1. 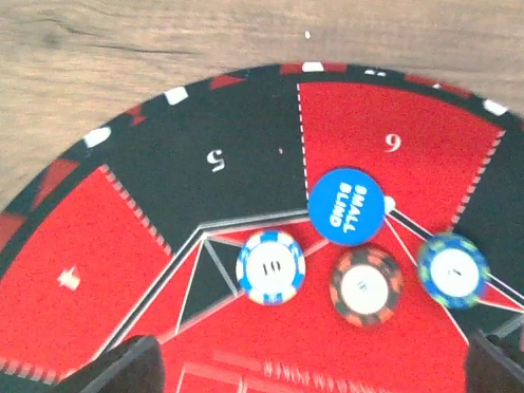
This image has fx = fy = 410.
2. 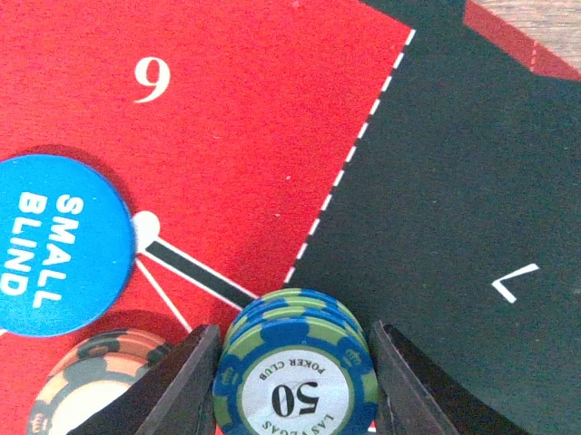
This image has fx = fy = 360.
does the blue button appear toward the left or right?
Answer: left
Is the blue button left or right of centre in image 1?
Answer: right
